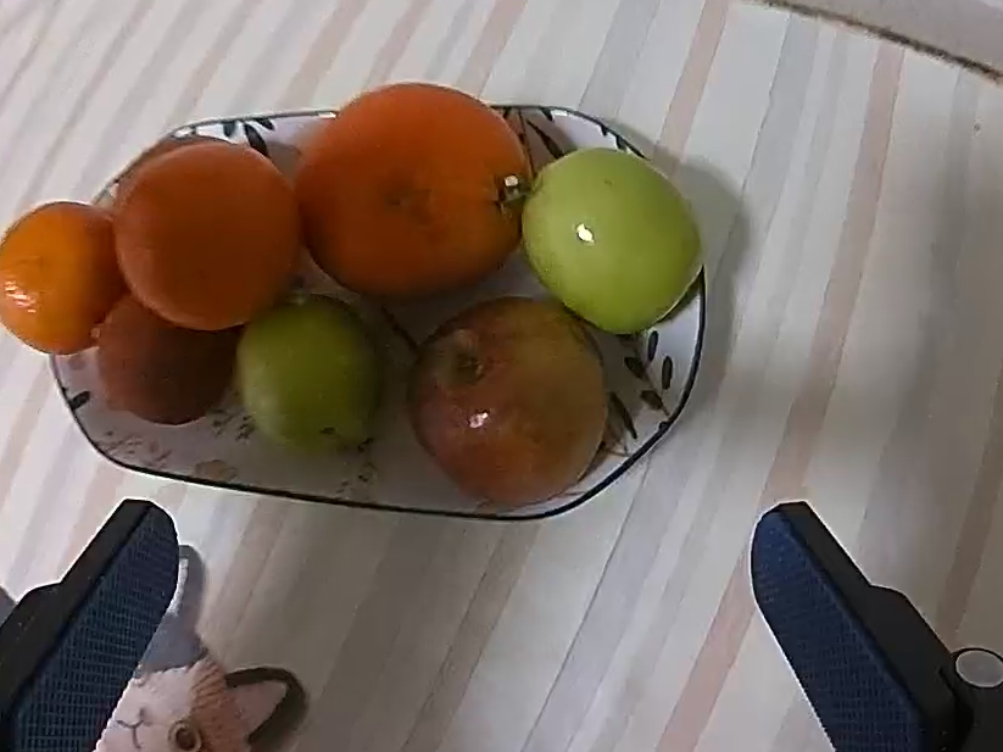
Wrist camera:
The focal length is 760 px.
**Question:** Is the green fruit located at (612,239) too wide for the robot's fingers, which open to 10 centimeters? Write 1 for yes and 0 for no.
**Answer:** 0

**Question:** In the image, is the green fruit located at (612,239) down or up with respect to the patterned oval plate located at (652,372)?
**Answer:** Up

